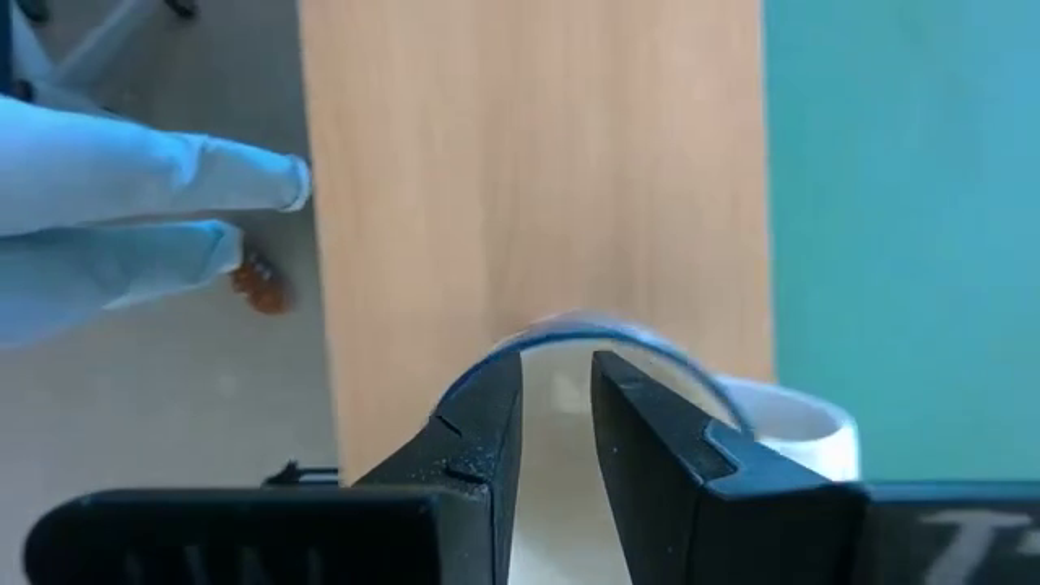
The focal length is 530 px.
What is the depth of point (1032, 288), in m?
0.341
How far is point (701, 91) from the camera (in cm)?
22.0
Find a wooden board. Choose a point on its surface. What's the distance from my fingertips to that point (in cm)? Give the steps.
Where the fingertips would meet: pixel (567, 383), depth ≈ 10.9 cm
Wooden board: pixel (540, 160), depth ≈ 22.7 cm
Ahead = object depth − fingertip depth = 22.7 − 10.9 = 11.8 cm
Right of the fingertips ≈ 0.0 cm
Down from the fingertips ≈ -7.6 cm
Distance = √(ahead² + right² + down²) = √(11.8² + 0.0² + (-7.6)²) = 14.0 cm
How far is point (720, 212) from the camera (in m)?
0.225
